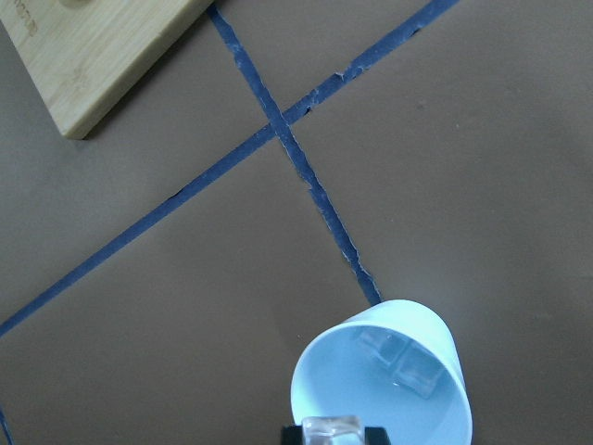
Q: How far away from the viewer does the spot at pixel column 261, row 53 sit in cm?
A: 28.0 centimetres
Q: What's the straight distance from the spot at pixel column 171, row 375 over to the spot at pixel column 126, row 147 in cm?
A: 17.9 centimetres
Q: I want to know how far the spot at pixel column 220, row 27 is from the camera. Answer in cm.
A: 29.0 centimetres
Q: Could you estimate how far the spot at pixel column 126, row 147 is from the camera in cm?
A: 33.0 centimetres
Q: in the picture how much farther away the spot at pixel column 181, row 275 is than the spot at pixel column 468, row 369
Answer in cm.
A: 7.5 centimetres
